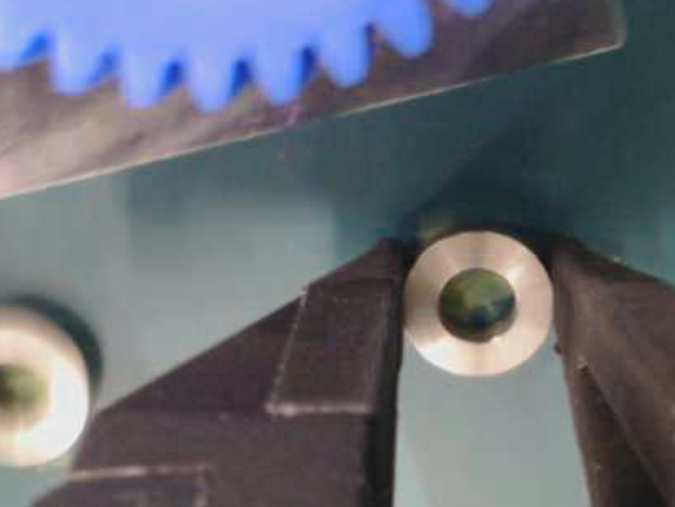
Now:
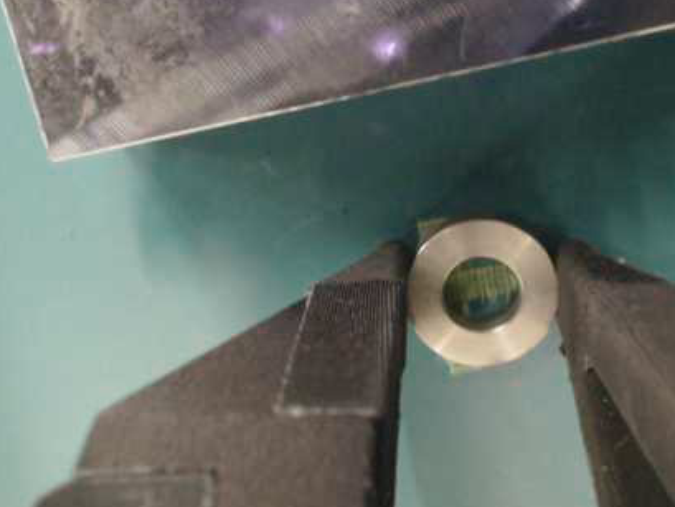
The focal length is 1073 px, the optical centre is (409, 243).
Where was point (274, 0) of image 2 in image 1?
out of view
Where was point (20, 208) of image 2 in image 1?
out of view
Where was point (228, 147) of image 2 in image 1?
out of view
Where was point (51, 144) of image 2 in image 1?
out of view
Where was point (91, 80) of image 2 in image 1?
out of view
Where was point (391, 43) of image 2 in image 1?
out of view
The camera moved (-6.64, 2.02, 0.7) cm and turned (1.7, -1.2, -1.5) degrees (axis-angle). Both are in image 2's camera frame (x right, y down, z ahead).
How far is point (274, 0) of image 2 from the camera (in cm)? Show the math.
Same point in image 1: out of view, so can't triangulate
Depth by eye ≈ 13.7 cm
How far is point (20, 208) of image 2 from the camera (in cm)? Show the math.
Same point in image 1: out of view, so can't triangulate
Depth by eye ≈ 17.3 cm
